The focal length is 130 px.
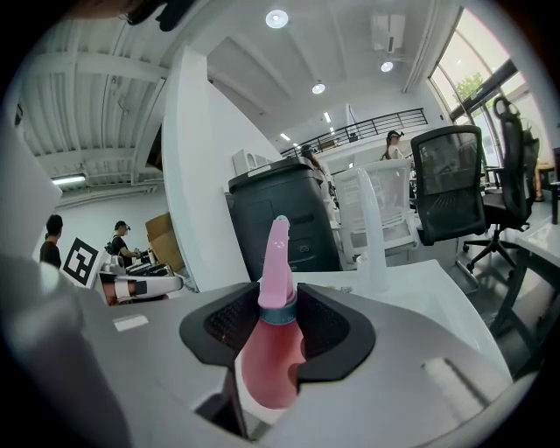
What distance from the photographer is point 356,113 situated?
13.344 feet

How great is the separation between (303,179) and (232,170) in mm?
1740

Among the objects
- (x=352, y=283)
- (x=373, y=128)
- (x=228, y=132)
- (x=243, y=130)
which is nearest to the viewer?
(x=352, y=283)

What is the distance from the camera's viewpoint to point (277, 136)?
544.0 cm

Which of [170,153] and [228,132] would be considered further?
[228,132]

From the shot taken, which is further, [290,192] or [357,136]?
[357,136]

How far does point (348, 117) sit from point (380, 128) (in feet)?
4.573

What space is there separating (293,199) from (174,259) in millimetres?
1563

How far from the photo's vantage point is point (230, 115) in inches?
84.01

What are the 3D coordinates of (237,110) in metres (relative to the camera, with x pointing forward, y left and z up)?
(2.325, 0.959, 2.383)

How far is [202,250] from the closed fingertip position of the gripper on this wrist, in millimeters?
582

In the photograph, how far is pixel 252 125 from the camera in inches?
105.75

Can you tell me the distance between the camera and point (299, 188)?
0.676 m

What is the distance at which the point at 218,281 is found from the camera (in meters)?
0.587

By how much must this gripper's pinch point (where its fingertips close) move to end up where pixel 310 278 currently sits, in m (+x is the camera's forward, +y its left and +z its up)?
(0.383, -0.120, -0.180)

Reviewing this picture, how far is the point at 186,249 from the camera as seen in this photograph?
0.616 meters

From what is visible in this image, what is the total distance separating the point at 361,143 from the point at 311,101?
2.588 m

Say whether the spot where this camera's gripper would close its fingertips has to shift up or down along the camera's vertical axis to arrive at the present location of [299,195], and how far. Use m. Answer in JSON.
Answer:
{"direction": "up", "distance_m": 0.179}

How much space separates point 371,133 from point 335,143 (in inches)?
60.53

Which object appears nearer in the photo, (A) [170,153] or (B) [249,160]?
(A) [170,153]

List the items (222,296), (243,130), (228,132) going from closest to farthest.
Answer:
1. (222,296)
2. (228,132)
3. (243,130)

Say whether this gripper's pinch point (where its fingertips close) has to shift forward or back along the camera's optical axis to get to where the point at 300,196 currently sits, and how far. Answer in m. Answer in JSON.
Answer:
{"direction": "forward", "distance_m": 0.571}

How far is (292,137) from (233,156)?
4.632 metres

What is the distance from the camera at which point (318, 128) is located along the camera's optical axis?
5.040 metres

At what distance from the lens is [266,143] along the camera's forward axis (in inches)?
120.26

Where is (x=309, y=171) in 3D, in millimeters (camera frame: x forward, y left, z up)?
(687, -151, 260)

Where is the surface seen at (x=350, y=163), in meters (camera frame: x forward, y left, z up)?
(4.986, -2.923, 2.396)
